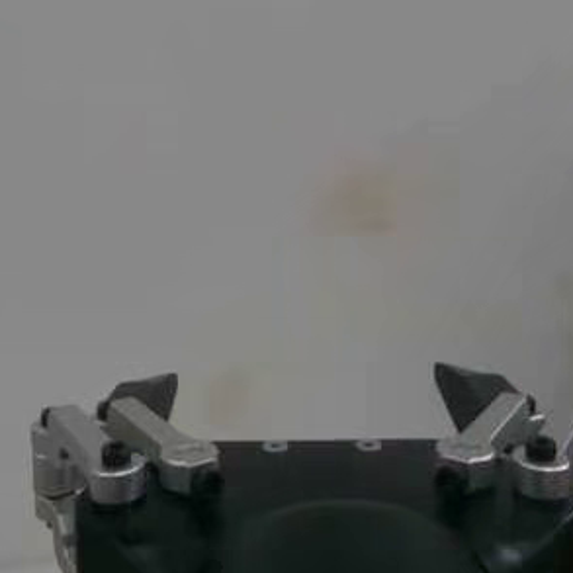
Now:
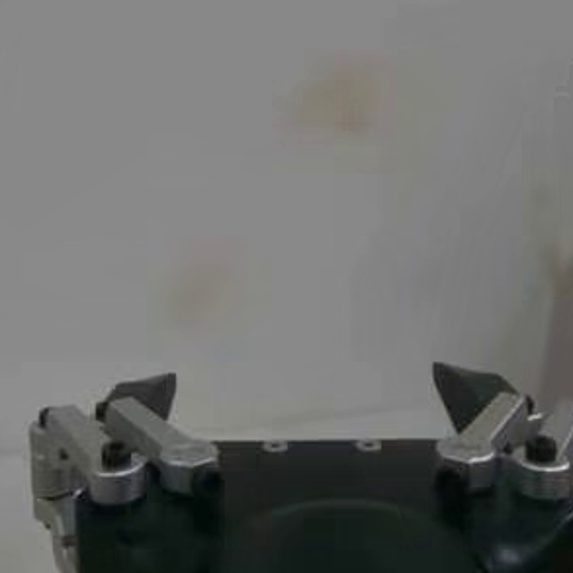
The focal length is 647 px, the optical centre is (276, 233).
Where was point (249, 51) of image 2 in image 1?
[270, 165]
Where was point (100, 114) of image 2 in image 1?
[134, 230]
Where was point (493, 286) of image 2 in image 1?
[523, 377]
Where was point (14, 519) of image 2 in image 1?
out of view
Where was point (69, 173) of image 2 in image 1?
[106, 286]
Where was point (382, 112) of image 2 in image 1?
[400, 213]
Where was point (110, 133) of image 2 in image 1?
[143, 248]
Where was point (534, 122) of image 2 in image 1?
[552, 214]
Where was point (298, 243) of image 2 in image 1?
[326, 343]
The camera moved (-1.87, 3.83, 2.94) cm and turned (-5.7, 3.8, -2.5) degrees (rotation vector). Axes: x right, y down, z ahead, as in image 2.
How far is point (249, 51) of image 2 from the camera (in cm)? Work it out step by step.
In image 1: (270, 165)
Lens distortion: small
Without the rotation = (270, 165) rotated by (5.7, -3.8, 2.5) degrees = (231, 98)
Parallax in y = 98 - 51 = 47 px
Pixels from centre = 98 - 233 = -135 px
Depth = (focal length * move down - pixels from centre * move ahead) / parallax = (647 * 3.83 - (-135) * 2.94) / 47 = (2478.01 - (-396.9)) / 47 = 2874.91 / 47 = 61.2 cm
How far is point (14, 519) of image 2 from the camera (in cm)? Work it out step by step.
In image 1: out of view, so can't triangulate
Estimated depth ≈ 51.5 cm
